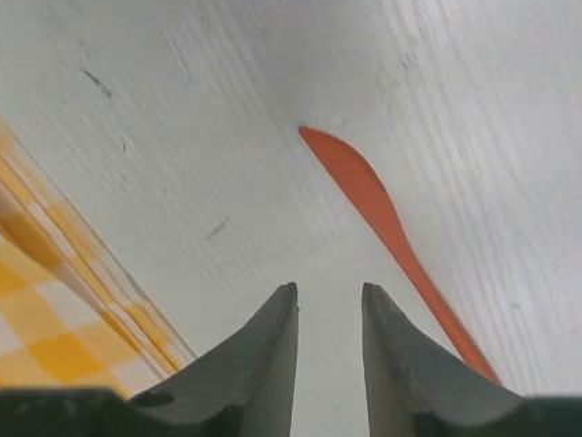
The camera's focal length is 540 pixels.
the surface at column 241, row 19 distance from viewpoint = 17 centimetres
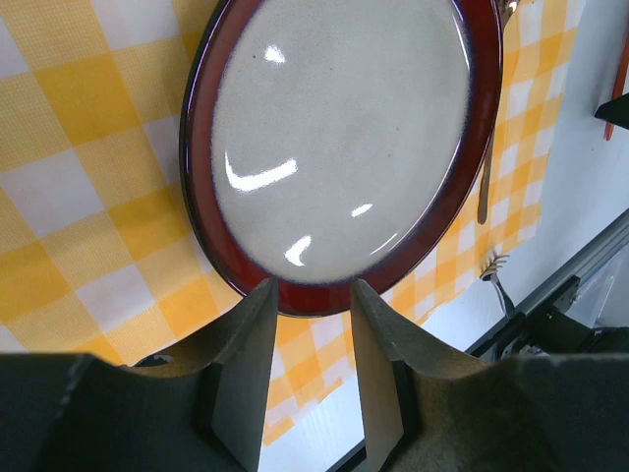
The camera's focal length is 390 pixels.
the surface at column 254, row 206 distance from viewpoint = 18 centimetres
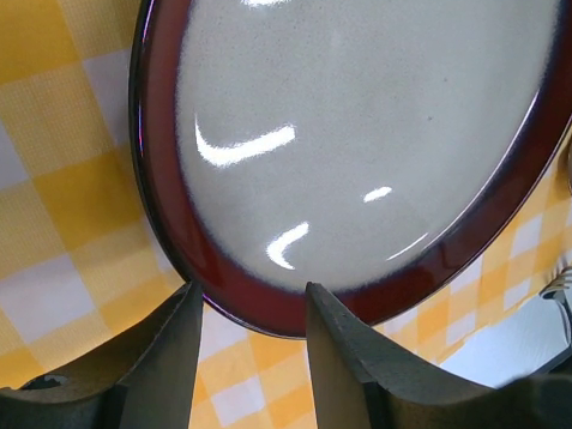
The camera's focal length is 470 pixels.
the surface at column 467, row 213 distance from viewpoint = 24 centimetres
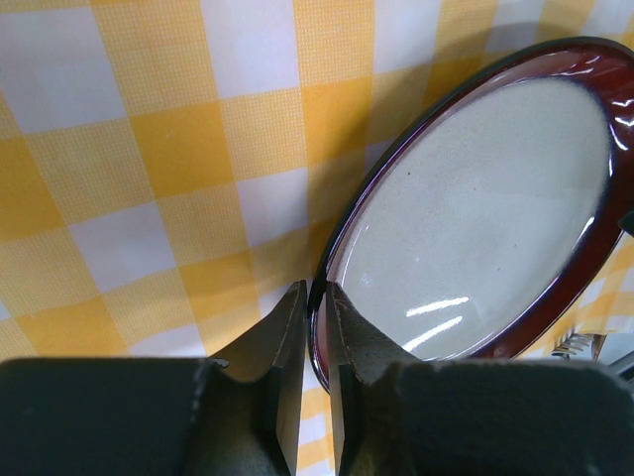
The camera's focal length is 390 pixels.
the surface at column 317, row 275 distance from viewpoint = 13 centimetres
